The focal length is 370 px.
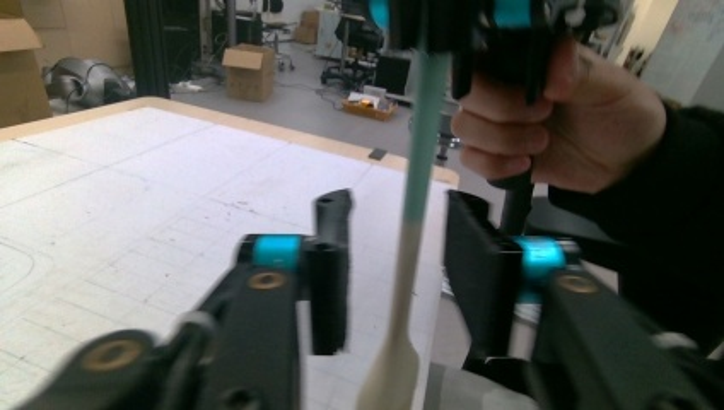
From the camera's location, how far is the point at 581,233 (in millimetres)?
343

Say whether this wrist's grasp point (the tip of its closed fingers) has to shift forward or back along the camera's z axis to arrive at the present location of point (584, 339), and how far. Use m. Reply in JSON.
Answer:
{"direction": "back", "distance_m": 0.058}

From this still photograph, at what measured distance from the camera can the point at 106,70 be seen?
216.5 centimetres

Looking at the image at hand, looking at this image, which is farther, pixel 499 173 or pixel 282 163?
pixel 282 163

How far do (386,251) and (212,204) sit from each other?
179mm

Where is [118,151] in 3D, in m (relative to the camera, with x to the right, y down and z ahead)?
(-0.291, -0.064, 0.439)

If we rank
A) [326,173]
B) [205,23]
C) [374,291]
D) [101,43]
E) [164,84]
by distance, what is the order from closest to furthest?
[374,291] < [326,173] < [164,84] < [101,43] < [205,23]

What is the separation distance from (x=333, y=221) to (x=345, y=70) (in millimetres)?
4172

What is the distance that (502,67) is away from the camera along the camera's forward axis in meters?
0.17

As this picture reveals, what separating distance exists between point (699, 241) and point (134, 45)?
1.50m

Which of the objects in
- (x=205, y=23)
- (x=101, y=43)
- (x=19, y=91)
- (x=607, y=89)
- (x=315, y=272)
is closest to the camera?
(x=315, y=272)

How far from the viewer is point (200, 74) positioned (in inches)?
129.39

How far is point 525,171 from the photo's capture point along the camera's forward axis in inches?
7.70

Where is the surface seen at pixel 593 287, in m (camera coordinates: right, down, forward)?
(0.043, 0.016, 0.069)

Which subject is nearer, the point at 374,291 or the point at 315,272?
the point at 315,272

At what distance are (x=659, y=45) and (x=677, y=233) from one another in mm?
6325

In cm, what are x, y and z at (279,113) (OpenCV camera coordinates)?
(-61.4, -67.3, 273.9)

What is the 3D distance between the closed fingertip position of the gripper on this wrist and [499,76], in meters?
0.11

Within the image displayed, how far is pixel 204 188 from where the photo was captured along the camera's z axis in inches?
15.47

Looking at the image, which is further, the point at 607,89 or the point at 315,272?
the point at 607,89

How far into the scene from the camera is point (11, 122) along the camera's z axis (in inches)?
68.43

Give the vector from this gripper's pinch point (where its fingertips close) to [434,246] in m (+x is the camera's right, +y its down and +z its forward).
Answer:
(0.061, 0.034, 0.250)

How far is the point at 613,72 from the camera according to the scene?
175 millimetres

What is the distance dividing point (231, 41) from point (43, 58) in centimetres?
141.3

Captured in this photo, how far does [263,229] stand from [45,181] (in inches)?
8.78

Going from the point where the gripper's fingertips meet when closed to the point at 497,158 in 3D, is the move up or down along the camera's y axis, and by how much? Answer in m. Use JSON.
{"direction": "up", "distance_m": 0.031}

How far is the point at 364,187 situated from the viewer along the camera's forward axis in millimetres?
455
